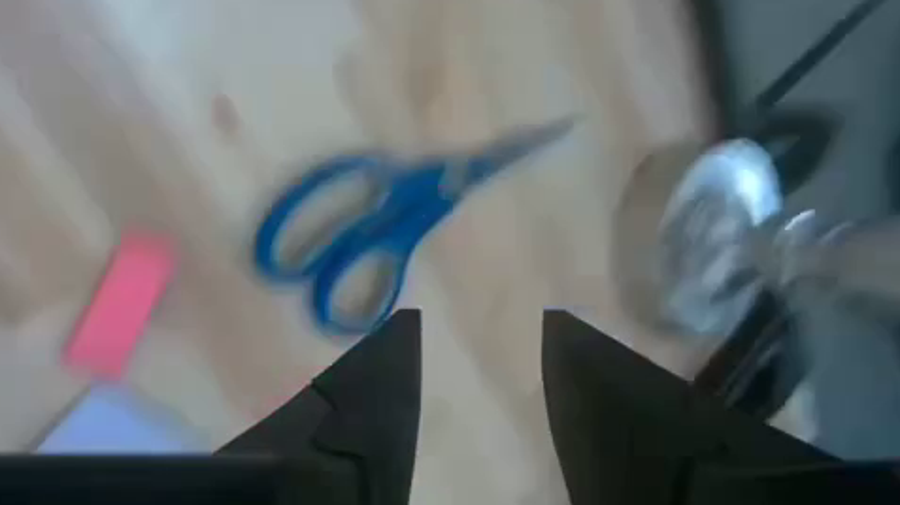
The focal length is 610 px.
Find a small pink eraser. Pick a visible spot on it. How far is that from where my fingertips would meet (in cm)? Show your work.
Where the fingertips would meet: at (483, 330), depth ≈ 10.9 cm
Small pink eraser: at (140, 272), depth ≈ 21.9 cm
Ahead = object depth - fingertip depth = 21.9 - 10.9 = 11.0 cm
Right of the fingertips ≈ -11.2 cm
Down from the fingertips ≈ -0.2 cm
Straight-line distance = √(ahead² + right² + down²) = √(11.0² + (-11.2)² + (-0.2)²) = 15.7 cm
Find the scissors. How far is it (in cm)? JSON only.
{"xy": [419, 191], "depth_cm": 27.9}
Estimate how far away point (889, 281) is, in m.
0.30
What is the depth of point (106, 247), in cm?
21.7
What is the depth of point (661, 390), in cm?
7.3
